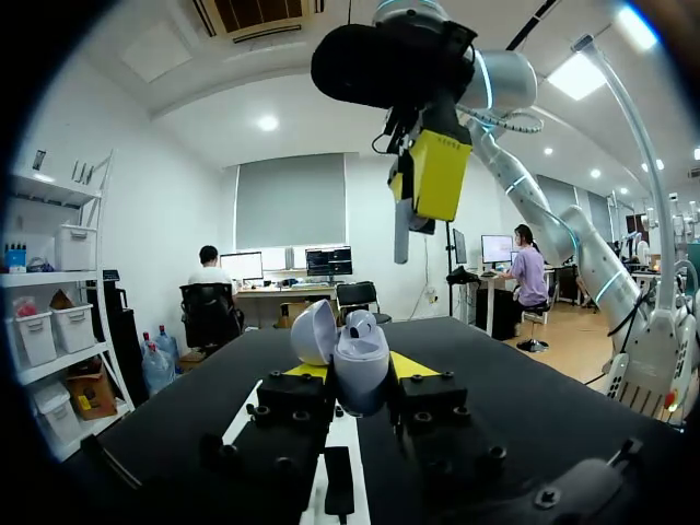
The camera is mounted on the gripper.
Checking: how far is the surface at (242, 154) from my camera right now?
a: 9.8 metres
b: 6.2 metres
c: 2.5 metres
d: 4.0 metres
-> c
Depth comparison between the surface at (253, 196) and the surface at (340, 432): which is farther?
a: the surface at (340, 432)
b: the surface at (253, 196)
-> b
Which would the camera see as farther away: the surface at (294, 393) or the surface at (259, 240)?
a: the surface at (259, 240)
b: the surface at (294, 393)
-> a
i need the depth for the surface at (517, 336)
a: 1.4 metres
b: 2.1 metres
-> b
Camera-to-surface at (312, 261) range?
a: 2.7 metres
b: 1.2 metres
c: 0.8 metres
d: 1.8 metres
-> a
